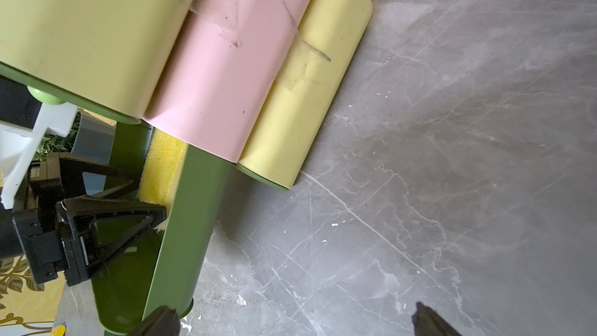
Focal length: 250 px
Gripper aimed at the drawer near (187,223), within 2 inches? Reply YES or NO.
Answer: NO.
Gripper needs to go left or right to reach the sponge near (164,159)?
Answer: Left.
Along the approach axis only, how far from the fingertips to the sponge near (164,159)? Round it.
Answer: 18 centimetres.
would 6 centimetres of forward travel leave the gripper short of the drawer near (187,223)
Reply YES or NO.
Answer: YES.
